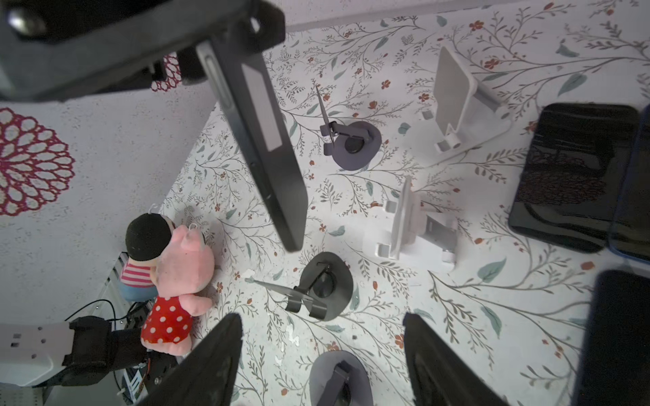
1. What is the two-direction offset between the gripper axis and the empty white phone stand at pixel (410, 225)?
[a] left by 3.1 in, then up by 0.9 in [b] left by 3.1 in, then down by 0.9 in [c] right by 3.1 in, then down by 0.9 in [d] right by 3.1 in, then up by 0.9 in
c
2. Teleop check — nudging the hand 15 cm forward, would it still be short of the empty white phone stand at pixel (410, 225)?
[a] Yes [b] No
b
